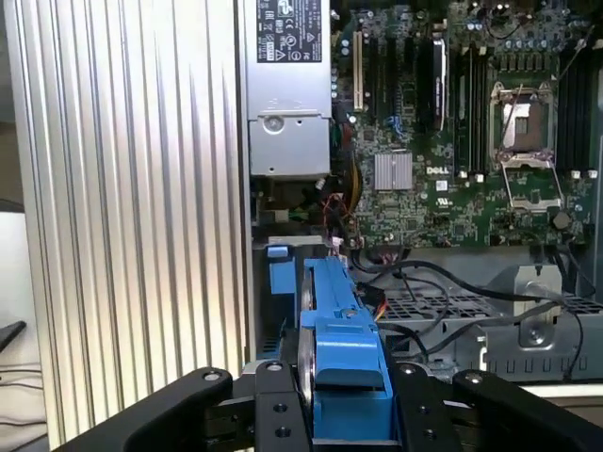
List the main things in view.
Circuit board, power supply, blue drive caddy, cables, ridged metal panel, black gripper

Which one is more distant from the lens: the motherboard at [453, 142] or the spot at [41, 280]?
motherboard at [453, 142]

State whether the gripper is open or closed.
The gripper's jaws are closed around a blue part.

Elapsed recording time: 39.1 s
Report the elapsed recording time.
The elapsed recording time is 39.1 s.

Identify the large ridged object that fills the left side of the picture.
It is a silver metal panel with vertical ridges.

